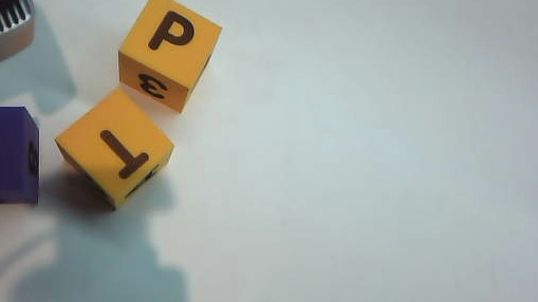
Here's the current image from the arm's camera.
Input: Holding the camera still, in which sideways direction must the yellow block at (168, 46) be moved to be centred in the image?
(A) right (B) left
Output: (A)
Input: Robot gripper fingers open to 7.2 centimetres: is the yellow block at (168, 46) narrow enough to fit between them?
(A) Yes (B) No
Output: (A)
